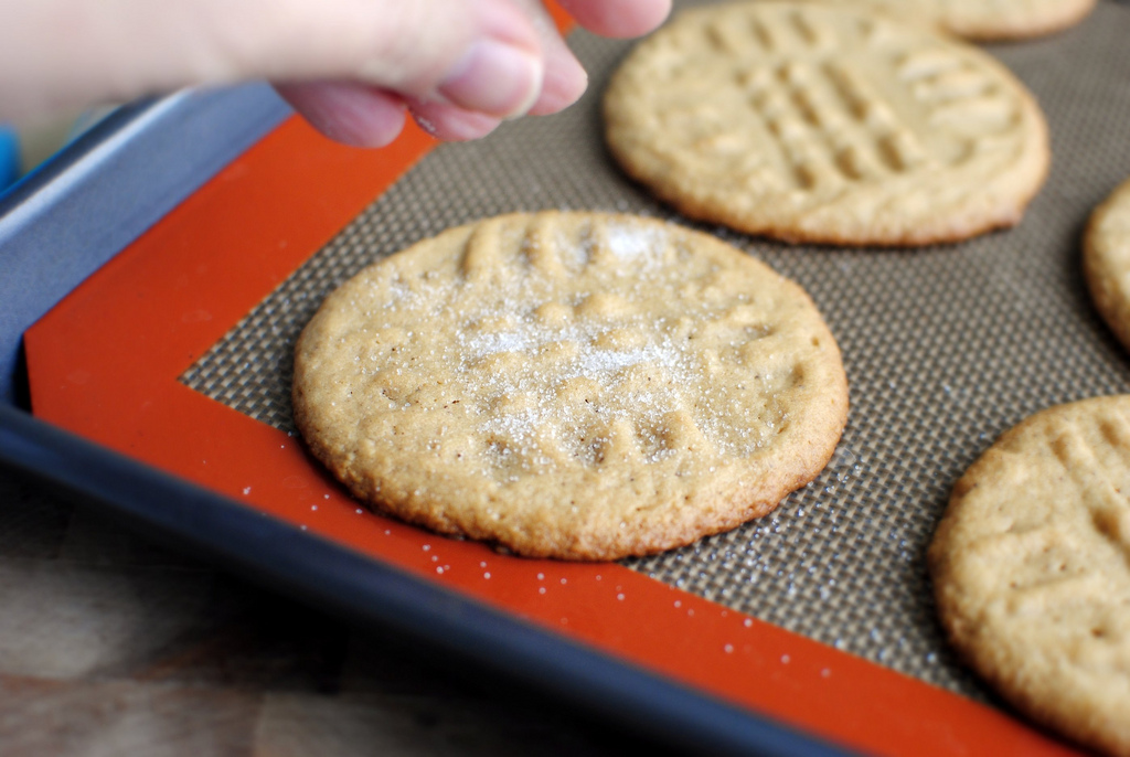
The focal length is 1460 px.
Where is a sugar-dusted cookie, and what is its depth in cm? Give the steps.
Location: (569, 384)
Endpoints: (294, 380), (845, 388)
Apparent span = √((845 - 294)² + (388 - 380)²) = 551 px
Actual span ≈ 7.9 cm
Depth = focal length · actual span / apparent span = 1460 · 7.9 / 551 = 20.9 cm
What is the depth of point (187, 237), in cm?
23.6
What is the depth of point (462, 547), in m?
0.196
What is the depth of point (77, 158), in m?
0.221
